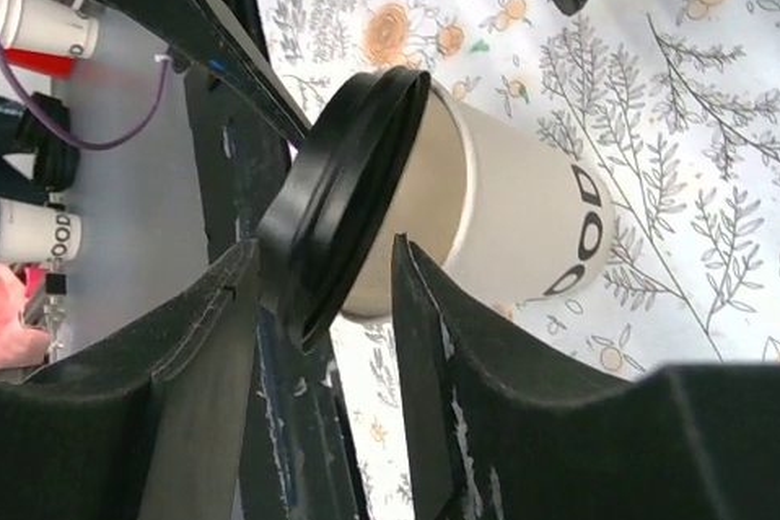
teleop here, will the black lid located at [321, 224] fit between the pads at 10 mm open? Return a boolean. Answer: false
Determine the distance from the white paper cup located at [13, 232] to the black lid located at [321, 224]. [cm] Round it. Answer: The straight-line distance between the white paper cup located at [13, 232] and the black lid located at [321, 224] is 72 cm.
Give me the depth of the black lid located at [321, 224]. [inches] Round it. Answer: The camera sees the black lid located at [321, 224] at a depth of 7 in.
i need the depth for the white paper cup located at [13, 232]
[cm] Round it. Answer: Seen from the camera, the white paper cup located at [13, 232] lies at a depth of 78 cm.
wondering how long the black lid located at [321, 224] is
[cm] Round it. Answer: From one end to the other, the black lid located at [321, 224] is roughly 8 cm.
